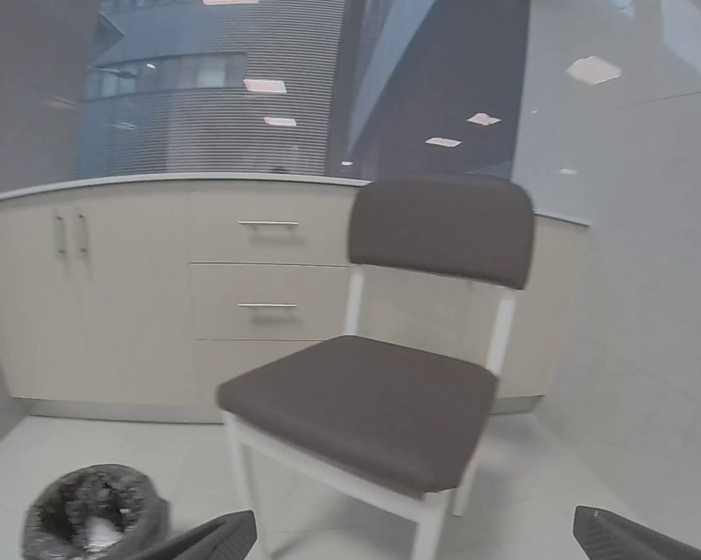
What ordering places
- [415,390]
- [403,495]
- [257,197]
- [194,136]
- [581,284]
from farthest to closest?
[194,136]
[581,284]
[257,197]
[415,390]
[403,495]

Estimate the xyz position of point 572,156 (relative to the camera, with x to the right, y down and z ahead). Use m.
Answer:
(0.800, -0.500, 1.083)

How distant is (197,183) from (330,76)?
84.5 cm

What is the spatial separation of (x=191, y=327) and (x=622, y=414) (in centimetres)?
130.9

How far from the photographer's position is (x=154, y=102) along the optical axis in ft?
4.333

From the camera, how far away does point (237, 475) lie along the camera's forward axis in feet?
1.652

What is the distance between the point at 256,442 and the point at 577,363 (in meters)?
1.064

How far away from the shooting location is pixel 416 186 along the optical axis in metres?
0.673

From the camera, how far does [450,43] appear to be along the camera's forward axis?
4.557ft

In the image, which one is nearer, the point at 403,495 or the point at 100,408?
the point at 403,495

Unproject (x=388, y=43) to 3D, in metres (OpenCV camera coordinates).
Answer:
(0.131, -1.051, 1.371)

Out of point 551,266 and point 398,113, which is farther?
point 398,113

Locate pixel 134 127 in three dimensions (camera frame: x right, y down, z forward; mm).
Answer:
(-939, -684, 1329)

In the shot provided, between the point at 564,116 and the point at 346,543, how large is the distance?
160.5cm

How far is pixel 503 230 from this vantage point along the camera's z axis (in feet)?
1.902

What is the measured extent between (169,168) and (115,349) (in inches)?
31.82

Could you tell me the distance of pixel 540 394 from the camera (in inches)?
44.18

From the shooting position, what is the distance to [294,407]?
0.428 m

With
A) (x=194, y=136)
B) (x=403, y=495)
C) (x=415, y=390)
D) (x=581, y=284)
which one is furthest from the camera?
(x=194, y=136)

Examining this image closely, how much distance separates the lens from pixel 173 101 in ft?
4.359

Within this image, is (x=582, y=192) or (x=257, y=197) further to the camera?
(x=582, y=192)

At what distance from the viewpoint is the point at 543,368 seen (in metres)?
1.099

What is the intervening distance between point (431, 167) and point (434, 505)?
1.424 m
